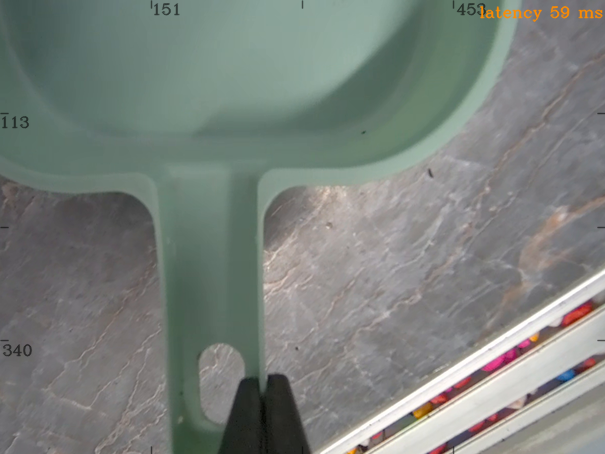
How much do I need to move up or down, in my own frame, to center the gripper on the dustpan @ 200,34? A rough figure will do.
0.08 meters up.
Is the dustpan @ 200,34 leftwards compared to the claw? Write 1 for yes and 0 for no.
1
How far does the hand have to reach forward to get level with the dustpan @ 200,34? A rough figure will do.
~0.05 meters.
